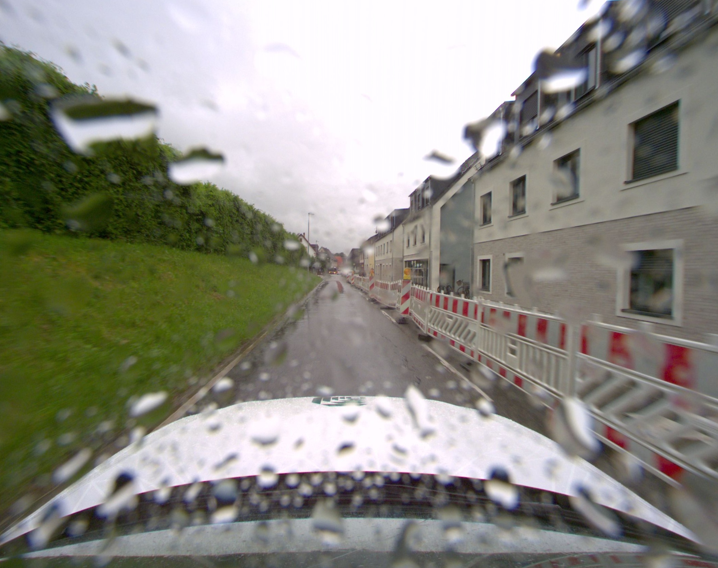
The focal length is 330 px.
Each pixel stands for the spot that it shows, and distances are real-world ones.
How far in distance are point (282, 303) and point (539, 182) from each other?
973 cm

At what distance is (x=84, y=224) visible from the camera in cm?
739

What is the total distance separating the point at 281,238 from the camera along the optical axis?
108 feet

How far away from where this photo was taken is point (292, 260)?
148 ft

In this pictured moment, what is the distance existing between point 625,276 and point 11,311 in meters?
11.0

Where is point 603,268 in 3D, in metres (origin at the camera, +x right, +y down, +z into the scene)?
(5.94, -0.40, 8.52)

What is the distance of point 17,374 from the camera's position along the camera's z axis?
2.90 meters

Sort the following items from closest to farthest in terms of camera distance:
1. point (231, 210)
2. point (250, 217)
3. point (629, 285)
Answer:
1. point (629, 285)
2. point (231, 210)
3. point (250, 217)

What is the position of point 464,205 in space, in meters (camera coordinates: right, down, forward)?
(7.21, -5.43, 23.17)

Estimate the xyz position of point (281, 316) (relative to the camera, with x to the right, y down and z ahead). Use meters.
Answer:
(-2.71, 1.09, 11.11)

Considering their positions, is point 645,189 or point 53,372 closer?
point 53,372

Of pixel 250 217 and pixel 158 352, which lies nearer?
pixel 158 352

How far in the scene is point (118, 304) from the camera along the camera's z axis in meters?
5.16

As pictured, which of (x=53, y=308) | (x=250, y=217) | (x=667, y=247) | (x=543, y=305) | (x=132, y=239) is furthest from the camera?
(x=250, y=217)

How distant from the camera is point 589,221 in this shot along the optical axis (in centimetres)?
892

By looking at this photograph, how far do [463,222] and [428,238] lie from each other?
8.32 feet

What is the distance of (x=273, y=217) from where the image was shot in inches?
1102

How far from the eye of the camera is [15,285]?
12.4 feet

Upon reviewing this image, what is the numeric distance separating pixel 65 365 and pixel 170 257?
5.78 meters

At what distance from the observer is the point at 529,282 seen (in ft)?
38.1

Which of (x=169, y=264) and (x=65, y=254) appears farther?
(x=169, y=264)

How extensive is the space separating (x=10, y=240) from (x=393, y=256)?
34.2 meters

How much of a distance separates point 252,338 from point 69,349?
4.04 meters
